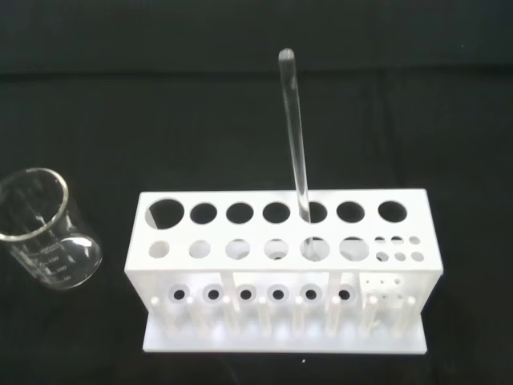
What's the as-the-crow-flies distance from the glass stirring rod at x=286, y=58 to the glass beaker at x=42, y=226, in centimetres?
29.5 cm
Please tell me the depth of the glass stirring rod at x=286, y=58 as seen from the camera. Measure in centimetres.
24.3 cm
